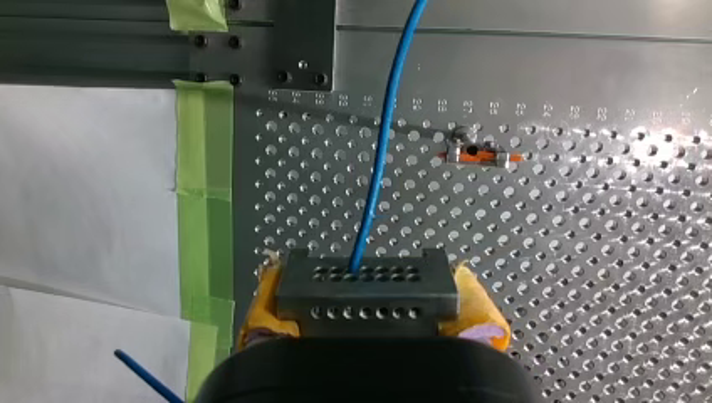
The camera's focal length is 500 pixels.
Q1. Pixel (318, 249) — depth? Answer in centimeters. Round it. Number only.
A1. 44

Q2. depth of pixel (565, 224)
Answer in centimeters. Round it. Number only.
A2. 41

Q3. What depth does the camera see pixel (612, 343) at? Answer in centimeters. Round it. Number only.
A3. 42

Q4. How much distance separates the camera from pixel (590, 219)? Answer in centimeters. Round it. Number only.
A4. 40

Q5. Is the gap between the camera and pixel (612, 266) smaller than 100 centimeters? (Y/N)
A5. Y

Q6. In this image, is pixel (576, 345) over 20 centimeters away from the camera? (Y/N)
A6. Y

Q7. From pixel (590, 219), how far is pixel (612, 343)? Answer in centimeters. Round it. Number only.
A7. 11

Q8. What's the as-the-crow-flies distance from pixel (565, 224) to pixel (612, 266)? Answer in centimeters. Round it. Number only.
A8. 5

